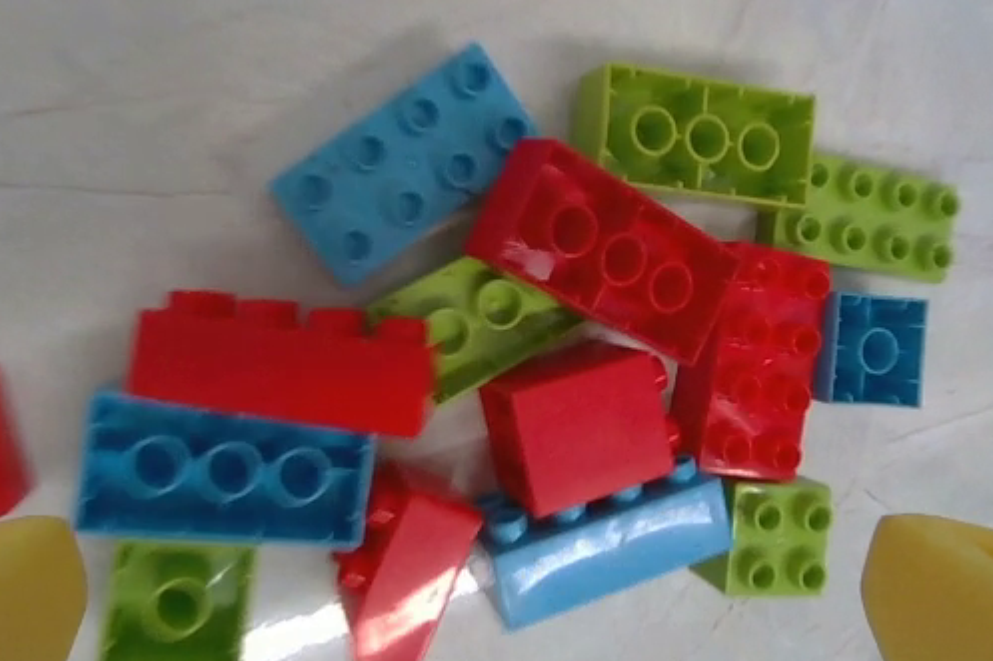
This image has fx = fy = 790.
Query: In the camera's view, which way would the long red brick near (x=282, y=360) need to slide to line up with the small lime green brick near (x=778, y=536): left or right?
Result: right
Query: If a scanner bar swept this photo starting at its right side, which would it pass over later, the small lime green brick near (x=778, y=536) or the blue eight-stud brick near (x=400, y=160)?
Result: the blue eight-stud brick
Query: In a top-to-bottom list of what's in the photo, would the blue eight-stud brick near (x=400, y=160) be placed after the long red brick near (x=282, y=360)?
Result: no
